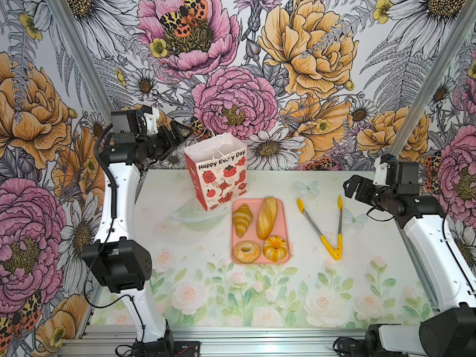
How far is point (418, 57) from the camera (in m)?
0.879
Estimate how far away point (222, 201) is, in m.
1.085
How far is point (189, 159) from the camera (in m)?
0.931
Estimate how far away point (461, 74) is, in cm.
81.9
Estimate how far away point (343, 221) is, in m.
1.065
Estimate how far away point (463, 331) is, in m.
0.396
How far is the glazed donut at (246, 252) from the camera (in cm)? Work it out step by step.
Actual size ≈ 9.7 cm
Endpoints: (233, 252), (260, 252)
Size in pixels = 260 − 233 = 27 px
Focal length ≈ 260 px
Depth = focal length × actual size ÷ size in pixels = 260 × 9.7 ÷ 27 = 93.4 cm
